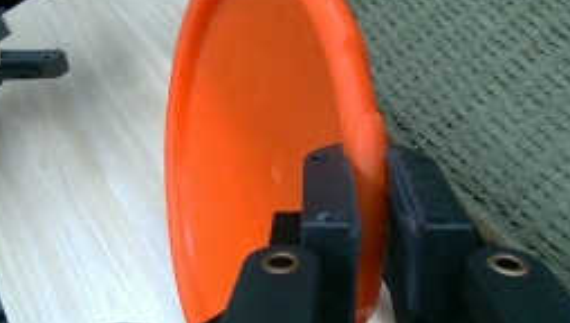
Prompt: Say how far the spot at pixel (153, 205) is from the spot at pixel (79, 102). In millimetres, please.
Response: Somewhere around 141 millimeters.

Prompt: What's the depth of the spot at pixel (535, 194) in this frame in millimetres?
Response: It's 301 millimeters away.

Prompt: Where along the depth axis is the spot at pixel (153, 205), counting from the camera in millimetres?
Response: Somewhere near 377 millimeters.

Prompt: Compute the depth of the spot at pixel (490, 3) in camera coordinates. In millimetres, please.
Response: The depth is 379 millimeters.

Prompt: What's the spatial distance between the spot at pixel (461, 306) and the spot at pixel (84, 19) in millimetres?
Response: It comes to 517 millimeters.

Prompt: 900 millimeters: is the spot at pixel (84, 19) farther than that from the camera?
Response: no

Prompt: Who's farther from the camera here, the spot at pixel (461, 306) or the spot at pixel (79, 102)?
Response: The spot at pixel (79, 102) is the farther one.

